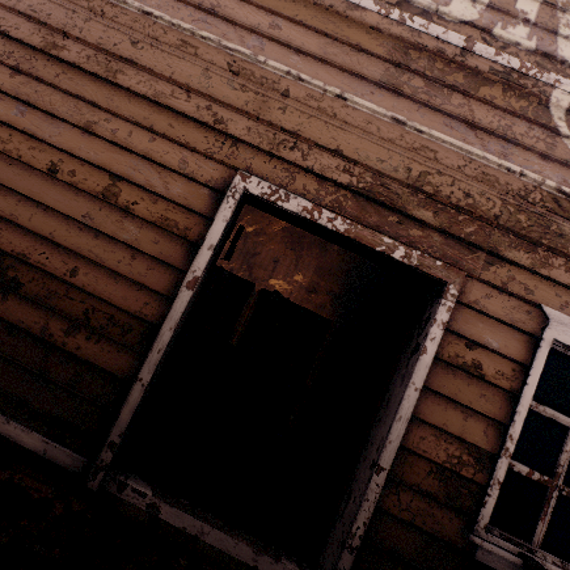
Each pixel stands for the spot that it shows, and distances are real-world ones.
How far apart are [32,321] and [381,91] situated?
10.2ft

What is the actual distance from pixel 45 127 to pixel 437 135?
296 cm

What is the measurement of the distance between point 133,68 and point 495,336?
3.32 metres

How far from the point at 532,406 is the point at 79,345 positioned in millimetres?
3189

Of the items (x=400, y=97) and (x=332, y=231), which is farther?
(x=400, y=97)

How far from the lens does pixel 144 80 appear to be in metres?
2.98

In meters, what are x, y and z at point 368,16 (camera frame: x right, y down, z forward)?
(0.65, -2.13, 3.20)

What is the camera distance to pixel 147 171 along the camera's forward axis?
9.70 ft

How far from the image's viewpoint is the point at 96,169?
2.92m

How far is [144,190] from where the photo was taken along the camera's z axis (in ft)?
9.70

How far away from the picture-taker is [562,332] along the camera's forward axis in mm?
3209

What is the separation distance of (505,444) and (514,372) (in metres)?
0.48

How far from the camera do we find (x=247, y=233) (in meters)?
14.9

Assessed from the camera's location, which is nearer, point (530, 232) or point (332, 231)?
point (332, 231)

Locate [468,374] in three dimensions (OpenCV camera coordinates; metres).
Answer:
(1.24, 0.59, 3.16)

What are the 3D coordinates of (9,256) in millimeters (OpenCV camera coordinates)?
(-2001, -210, 2827)

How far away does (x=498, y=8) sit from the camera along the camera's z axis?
3324 millimetres

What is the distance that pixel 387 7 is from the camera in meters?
3.21

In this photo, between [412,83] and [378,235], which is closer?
[378,235]

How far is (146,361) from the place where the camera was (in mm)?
2790

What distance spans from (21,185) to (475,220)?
335 centimetres
